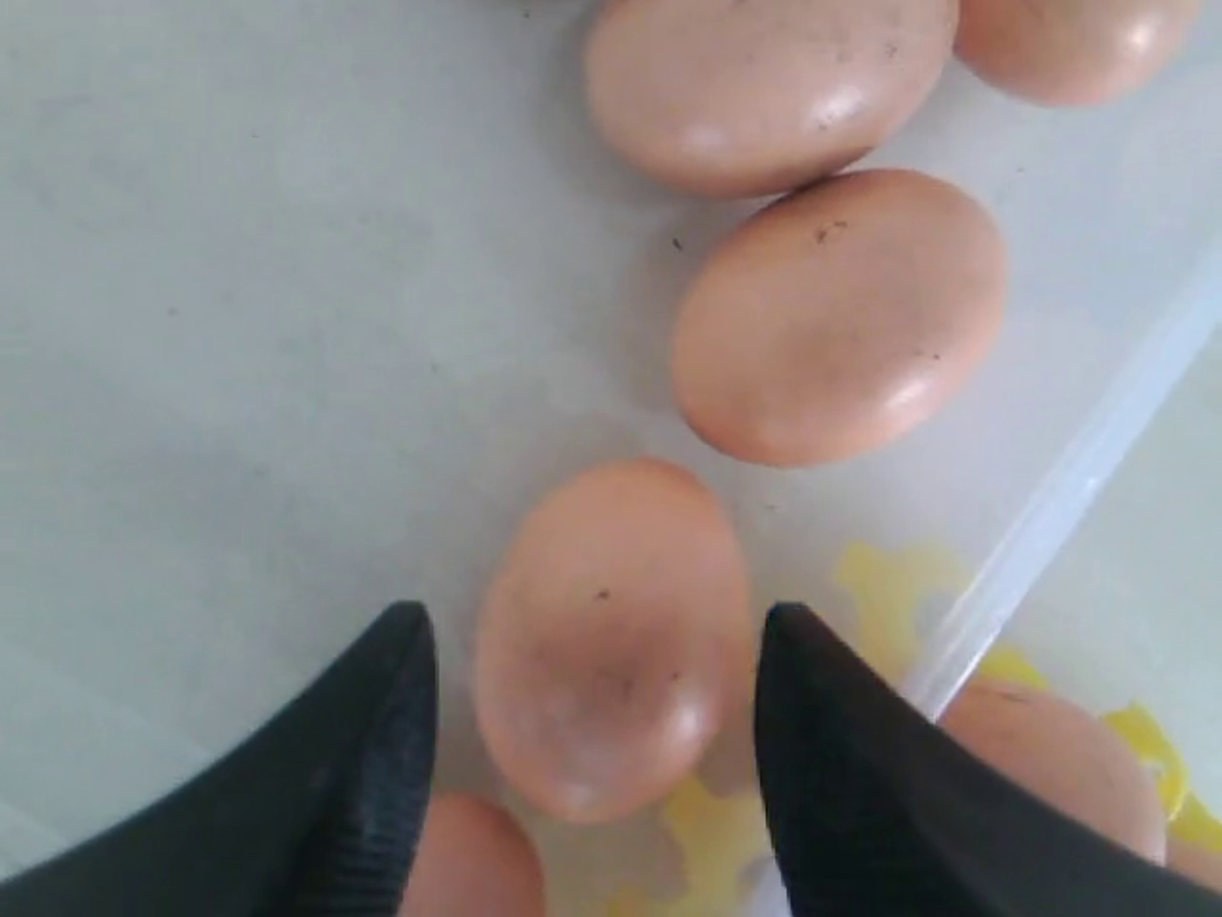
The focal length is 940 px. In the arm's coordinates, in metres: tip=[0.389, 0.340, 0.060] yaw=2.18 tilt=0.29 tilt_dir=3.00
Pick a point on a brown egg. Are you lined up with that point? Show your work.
Brown egg: at (846, 310)
Spot straight below the gripper: (588, 640)
Error right in the image ≈ 0.036 m
Error up in the image ≈ 0.046 m
Image right, in the arm's axes = (cos(yaw), sin(yaw)) = (cos(2.18), sin(2.18)) = (-0.572, 0.820)
Image up, in the arm's axes = (-sin(yaw), cos(yaw)) = (-0.820, -0.572)
Move = error right × image right + error up × image up = 0.036 × (-0.572, 0.820) + 0.046 × (-0.820, -0.572) = (-0.058, 0.003) m
New position = tip + move = (0.389, 0.340) + (-0.058, 0.003) = (0.331, 0.343) m
Length of the move = √((-0.058)² + 0.003²) = 0.058 m
Lined up (within 0.02 m)? 0.058 ≥ 0.02, so no
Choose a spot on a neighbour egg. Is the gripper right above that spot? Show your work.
Neighbour egg: at (1045, 744)
Spot straight below the gripper: (588, 640)
Error right in the image ≈ 0.063 m
Error up in the image ≈ -0.013 m
Image right, in the arm's axes = (cos(yaw), sin(yaw)) = (cos(2.18), sin(2.18)) = (-0.572, 0.820)
Image up, in the arm's axes = (-sin(yaw), cos(yaw)) = (-0.820, -0.572)
Move = error right × image right + error up × image up = 0.063 × (-0.572, 0.820) + (-0.013) × (-0.820, -0.572) = (-0.025, 0.059) m
New position = tip + move = (0.389, 0.340) + (-0.025, 0.059) = (0.364, 0.399) m
Length of the move = √((-0.025)² + 0.059²) = 0.064 m
Lined up (within 0.02 m)? 0.064 ≥ 0.02, so no
